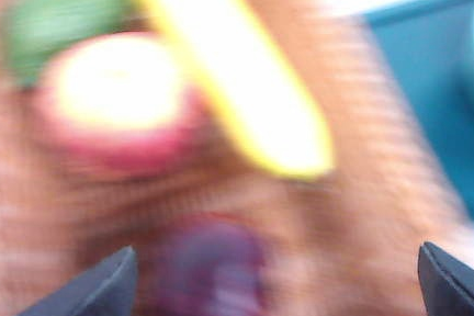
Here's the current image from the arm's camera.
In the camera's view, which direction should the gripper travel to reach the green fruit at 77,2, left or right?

left

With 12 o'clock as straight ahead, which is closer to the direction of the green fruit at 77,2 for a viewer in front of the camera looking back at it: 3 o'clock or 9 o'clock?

3 o'clock

